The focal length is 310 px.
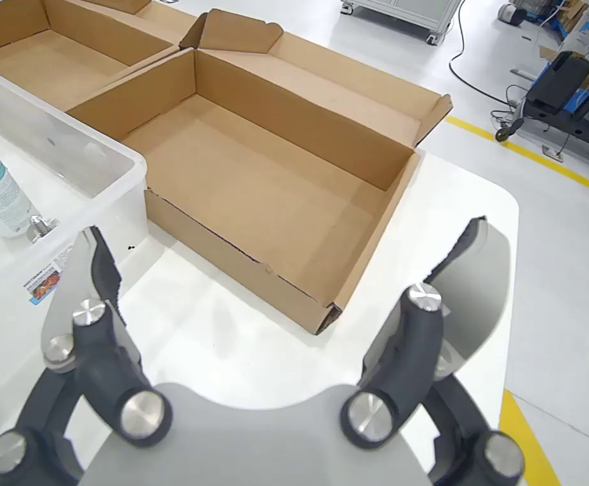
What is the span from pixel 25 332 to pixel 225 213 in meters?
0.191

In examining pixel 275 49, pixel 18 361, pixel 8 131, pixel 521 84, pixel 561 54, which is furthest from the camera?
pixel 521 84

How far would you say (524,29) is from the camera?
2982 mm

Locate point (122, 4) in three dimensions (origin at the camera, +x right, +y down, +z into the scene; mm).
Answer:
(-355, -488, 528)

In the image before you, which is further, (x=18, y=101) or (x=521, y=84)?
(x=521, y=84)

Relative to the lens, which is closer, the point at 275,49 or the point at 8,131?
the point at 8,131

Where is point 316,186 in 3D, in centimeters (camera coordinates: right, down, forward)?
(2.3, -6.9, 36.6)

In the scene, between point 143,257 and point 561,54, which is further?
point 561,54

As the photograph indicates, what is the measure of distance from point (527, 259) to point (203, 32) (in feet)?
4.604

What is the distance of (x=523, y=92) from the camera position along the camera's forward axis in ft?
6.663

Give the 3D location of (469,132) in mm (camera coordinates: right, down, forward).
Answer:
(965, -609, 1660)

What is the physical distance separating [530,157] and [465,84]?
68.7cm

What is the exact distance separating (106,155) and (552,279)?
152.3 centimetres

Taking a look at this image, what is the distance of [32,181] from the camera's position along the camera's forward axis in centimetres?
29.5

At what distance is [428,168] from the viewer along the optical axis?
42.7cm

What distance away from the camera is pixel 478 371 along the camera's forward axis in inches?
11.15

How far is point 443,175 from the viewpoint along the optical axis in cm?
42.5

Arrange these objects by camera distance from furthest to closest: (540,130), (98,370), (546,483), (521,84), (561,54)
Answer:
(521,84)
(540,130)
(561,54)
(546,483)
(98,370)

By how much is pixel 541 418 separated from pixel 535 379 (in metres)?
0.111

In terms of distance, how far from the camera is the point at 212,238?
0.817 feet

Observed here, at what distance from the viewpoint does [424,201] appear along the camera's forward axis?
391 millimetres

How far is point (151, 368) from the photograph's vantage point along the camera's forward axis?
0.769 ft

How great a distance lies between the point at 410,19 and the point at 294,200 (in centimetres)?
262.5
